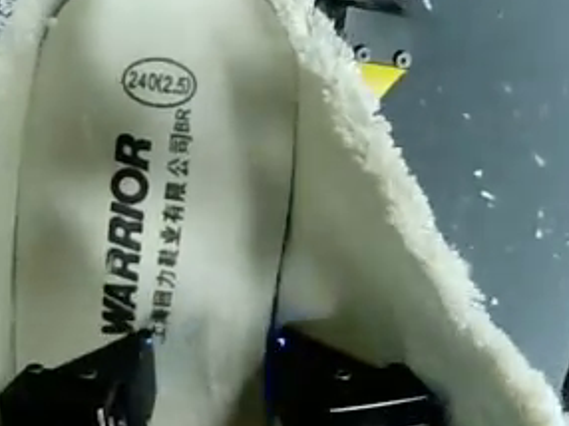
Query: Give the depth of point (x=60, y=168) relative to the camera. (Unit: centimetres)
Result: 9 cm.
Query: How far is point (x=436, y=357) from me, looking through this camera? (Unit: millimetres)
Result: 75 mm.
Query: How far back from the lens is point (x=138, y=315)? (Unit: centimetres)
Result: 10 cm.
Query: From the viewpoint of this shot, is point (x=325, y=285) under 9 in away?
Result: Yes.
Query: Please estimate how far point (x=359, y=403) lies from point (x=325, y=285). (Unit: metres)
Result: 0.03 m.
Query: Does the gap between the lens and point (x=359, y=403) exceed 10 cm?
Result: No.
